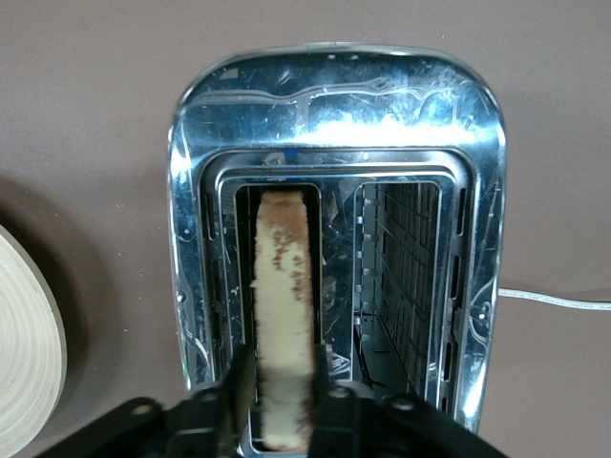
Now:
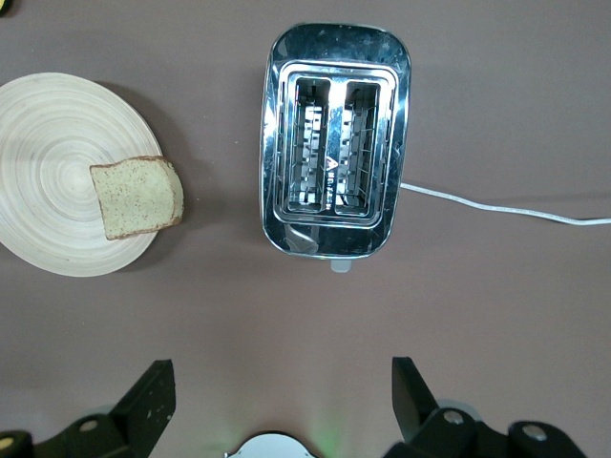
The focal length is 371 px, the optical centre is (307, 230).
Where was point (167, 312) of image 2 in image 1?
out of view
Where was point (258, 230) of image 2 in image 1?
hidden
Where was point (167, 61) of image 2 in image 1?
[46, 121]
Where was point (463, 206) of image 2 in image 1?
[546, 307]
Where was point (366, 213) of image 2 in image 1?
hidden
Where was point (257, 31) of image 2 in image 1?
[188, 59]
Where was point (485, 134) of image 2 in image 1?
[579, 194]
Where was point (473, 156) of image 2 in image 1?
[560, 231]
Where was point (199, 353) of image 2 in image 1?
out of view
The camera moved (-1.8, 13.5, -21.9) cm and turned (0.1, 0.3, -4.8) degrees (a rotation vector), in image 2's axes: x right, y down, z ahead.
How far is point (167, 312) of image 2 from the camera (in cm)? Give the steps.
Same point in image 1: out of view, so can't triangulate
Depth by eye ≈ 63.7 cm
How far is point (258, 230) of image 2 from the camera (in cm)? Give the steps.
Same point in image 1: hidden, so can't triangulate
Depth by eye ≈ 60.1 cm
